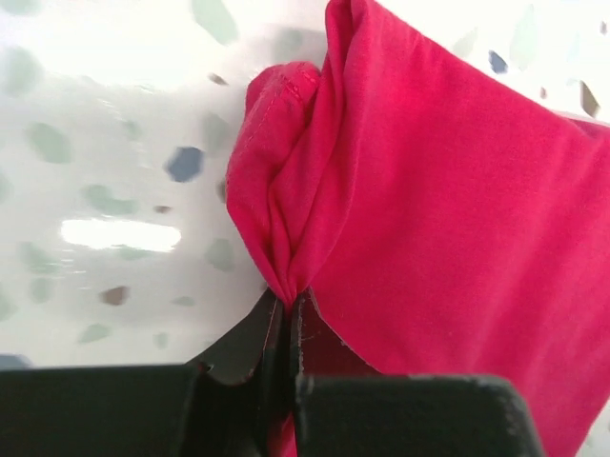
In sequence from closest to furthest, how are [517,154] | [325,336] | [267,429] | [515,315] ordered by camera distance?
[267,429] < [325,336] < [517,154] < [515,315]

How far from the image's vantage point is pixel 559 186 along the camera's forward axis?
0.566ft

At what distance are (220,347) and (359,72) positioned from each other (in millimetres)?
99

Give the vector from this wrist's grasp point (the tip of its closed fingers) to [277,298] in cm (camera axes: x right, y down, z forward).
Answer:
(-0.3, -0.2, -2.4)

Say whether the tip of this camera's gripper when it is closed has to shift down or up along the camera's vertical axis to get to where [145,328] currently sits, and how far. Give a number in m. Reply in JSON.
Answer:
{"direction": "down", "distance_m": 0.019}

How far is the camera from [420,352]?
6.82 inches

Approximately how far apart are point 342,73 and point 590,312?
188mm

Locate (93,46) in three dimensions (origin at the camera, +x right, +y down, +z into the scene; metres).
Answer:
(-0.077, -0.066, 0.130)

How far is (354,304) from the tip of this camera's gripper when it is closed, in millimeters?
29

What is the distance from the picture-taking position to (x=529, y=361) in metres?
0.195

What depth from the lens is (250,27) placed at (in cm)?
13.9

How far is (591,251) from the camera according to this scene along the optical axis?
0.189m

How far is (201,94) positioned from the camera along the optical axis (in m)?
0.142

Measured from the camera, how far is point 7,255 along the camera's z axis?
14.4cm

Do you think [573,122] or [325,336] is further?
[573,122]

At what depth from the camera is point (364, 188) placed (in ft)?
0.484

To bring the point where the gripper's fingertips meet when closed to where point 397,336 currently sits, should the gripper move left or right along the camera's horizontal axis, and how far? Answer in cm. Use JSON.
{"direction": "right", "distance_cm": 4.7}

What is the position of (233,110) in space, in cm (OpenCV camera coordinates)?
(-3.0, -4.7, 14.6)

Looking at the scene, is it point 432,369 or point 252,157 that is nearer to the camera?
point 252,157

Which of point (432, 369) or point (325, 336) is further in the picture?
point (432, 369)

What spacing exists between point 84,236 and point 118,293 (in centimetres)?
2.7

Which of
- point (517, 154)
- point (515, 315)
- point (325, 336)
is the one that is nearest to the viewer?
point (325, 336)

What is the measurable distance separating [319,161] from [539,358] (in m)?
0.166

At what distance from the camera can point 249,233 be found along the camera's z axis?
0.127m

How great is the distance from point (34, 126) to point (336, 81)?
11.1 cm

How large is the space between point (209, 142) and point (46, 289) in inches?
3.54

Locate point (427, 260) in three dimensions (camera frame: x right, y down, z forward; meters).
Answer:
(0.051, 0.013, 0.162)
